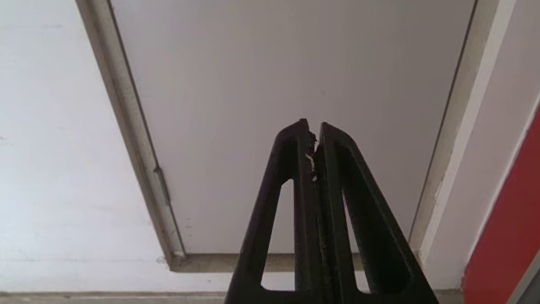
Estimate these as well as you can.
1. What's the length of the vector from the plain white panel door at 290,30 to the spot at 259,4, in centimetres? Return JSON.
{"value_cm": 6}
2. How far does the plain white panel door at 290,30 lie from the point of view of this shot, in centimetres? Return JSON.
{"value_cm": 74}
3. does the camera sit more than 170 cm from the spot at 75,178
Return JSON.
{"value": false}
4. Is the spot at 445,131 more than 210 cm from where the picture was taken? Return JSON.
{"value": false}
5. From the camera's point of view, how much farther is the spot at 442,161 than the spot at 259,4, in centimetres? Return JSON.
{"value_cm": 22}
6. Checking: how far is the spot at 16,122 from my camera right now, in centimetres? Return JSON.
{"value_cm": 83}
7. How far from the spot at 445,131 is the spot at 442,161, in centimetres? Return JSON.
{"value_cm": 7}
